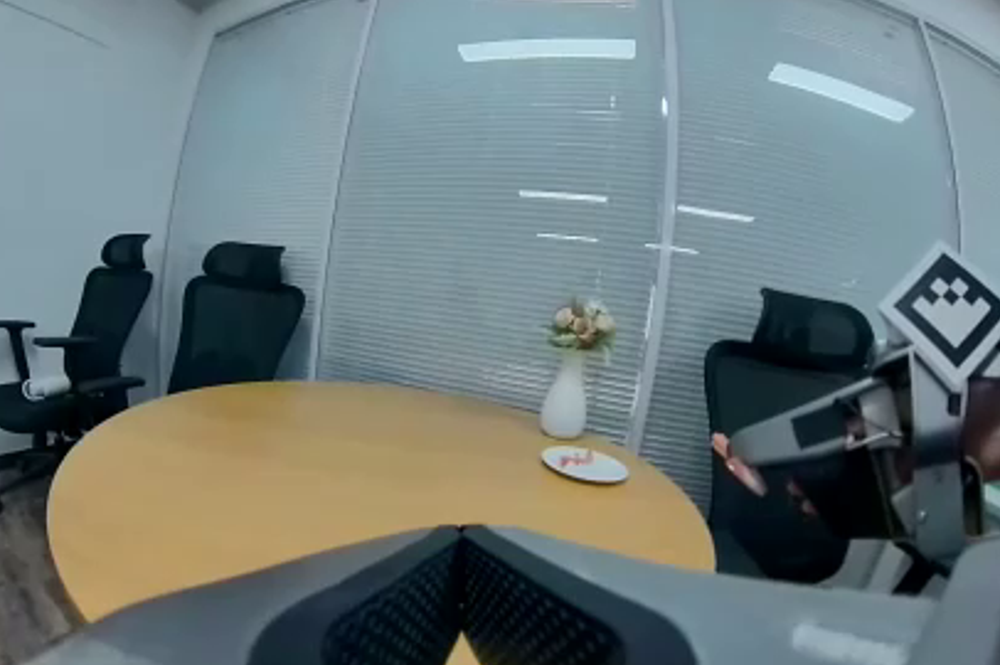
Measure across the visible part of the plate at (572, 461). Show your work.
Real size ≈ 15.4 cm
Opposite edges: (542, 452), (625, 476)
Apparent size = √((625 - 542)² + (476 - 452)²) = 86 px
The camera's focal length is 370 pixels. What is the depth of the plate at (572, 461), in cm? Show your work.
Depth = focal length · real size / apparent size = 370 · 15.4 / 86 = 66.3 cm
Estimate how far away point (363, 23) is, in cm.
123.9
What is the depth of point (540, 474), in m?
0.588
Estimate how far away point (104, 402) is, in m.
1.124
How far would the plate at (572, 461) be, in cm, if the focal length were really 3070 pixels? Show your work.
Depth = focal length · real size / apparent size = 3070 · 15.4 / 86 = 549.7 cm
